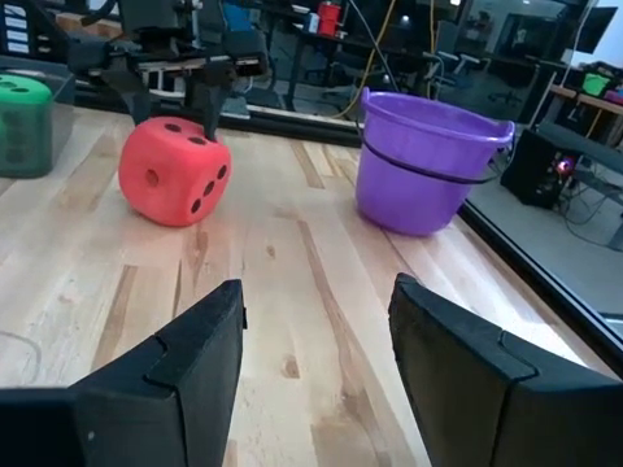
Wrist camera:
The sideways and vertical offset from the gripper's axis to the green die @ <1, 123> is 28.0 cm left and 1.0 cm up.
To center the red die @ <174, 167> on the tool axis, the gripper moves 10.5 cm left and 2.4 cm down.
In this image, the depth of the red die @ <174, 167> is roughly 37.1 cm.
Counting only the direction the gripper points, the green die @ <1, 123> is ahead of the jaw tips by 31.5 cm.
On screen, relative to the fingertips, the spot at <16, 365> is lower.
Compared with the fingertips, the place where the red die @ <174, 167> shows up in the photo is higher.
